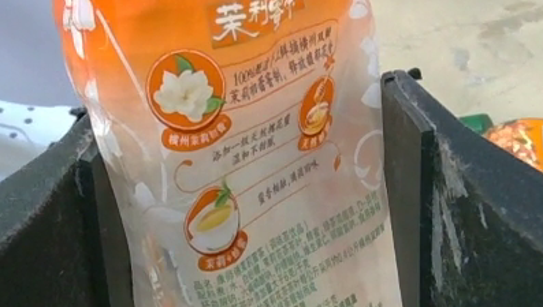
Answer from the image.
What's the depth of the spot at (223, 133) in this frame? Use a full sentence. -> In this image, the depth of the spot at (223, 133) is roughly 4.2in.
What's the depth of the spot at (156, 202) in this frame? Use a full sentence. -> In this image, the depth of the spot at (156, 202) is roughly 4.4in.
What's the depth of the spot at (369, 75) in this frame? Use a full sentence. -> In this image, the depth of the spot at (369, 75) is roughly 4.8in.
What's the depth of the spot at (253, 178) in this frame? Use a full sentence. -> In this image, the depth of the spot at (253, 178) is roughly 4.4in.
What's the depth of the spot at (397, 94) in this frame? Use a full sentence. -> In this image, the depth of the spot at (397, 94) is roughly 4.6in.
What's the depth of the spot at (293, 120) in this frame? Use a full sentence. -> In this image, the depth of the spot at (293, 120) is roughly 4.4in.
